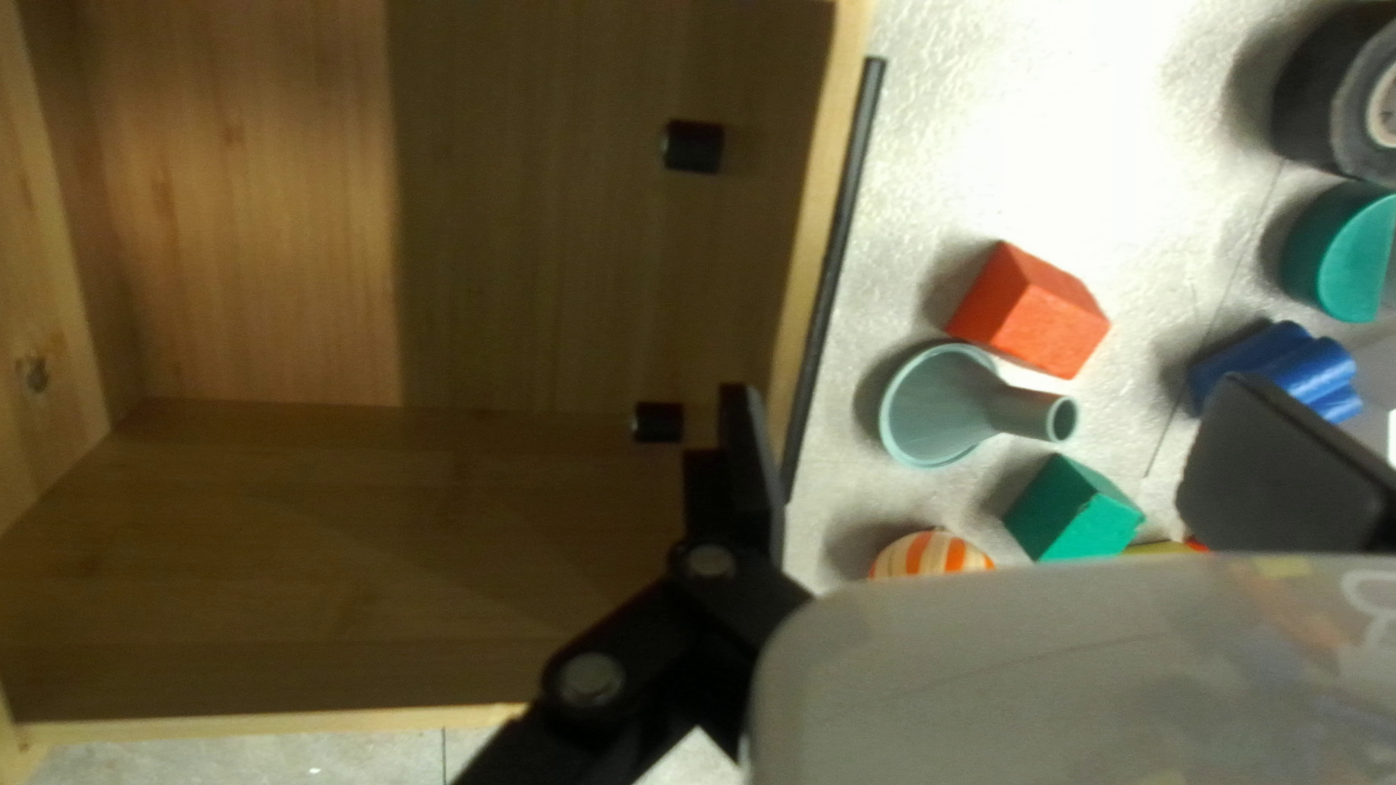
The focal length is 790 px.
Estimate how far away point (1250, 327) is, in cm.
31.9
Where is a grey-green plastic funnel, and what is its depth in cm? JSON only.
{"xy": [930, 407], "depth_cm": 30.7}
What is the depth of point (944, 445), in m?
0.315
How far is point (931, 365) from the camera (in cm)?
30.2
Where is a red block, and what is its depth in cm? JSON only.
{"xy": [1029, 310], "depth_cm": 27.0}
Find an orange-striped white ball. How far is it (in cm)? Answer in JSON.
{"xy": [930, 555], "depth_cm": 31.3}
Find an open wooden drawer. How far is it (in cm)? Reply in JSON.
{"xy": [509, 290], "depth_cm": 25.6}
